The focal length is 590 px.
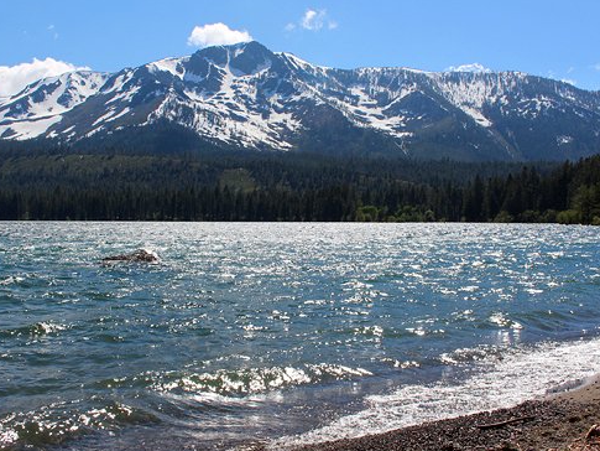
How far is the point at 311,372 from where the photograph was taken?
18261mm

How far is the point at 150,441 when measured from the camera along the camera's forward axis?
13.0 meters

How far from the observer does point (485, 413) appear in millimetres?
13339

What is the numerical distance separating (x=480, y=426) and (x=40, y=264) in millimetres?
51636

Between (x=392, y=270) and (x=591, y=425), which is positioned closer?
(x=591, y=425)

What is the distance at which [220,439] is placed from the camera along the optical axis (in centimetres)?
1304

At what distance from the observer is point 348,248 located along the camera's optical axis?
7686cm

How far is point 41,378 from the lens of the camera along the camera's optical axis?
1752 cm

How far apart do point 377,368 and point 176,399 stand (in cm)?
653

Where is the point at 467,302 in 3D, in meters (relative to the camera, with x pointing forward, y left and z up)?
(31.36, -8.91, -4.13)

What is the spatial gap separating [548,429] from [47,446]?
1042 cm

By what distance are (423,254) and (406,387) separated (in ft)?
161

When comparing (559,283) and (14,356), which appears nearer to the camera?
(14,356)

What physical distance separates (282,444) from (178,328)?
13309 mm

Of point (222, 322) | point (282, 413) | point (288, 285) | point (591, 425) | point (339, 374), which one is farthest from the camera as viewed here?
point (288, 285)

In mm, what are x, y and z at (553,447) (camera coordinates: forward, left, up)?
(10193, -4382, -3840)

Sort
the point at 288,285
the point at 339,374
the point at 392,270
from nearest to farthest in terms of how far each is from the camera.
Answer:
the point at 339,374 → the point at 288,285 → the point at 392,270

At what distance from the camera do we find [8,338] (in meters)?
23.0

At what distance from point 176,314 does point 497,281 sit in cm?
2276

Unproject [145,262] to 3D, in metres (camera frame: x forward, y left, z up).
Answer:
(55.37, 14.58, -3.46)

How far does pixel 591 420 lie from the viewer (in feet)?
38.9

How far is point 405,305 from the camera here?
3067 centimetres

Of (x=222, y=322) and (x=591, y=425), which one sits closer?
(x=591, y=425)
